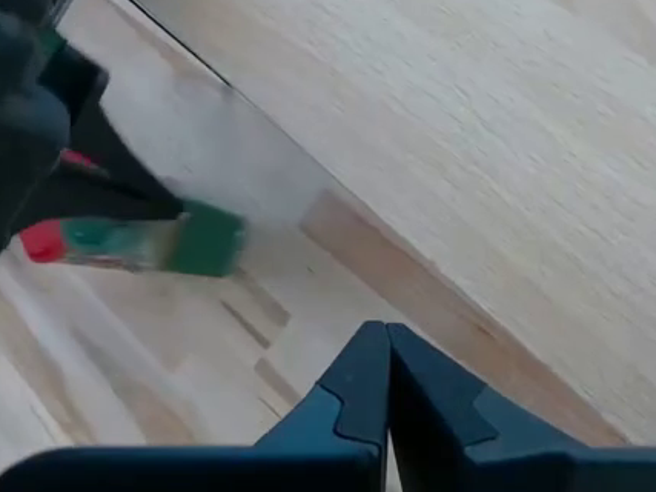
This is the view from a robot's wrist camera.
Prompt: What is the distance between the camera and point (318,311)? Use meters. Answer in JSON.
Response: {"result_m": 0.302}

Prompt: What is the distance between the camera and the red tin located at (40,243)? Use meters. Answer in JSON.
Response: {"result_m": 0.236}

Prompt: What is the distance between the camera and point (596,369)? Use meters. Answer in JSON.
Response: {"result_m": 0.248}

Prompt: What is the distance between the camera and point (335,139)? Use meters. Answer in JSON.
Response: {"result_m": 0.314}

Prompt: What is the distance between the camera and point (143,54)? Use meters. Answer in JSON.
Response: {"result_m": 0.377}

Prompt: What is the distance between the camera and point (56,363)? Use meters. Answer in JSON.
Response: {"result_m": 0.363}

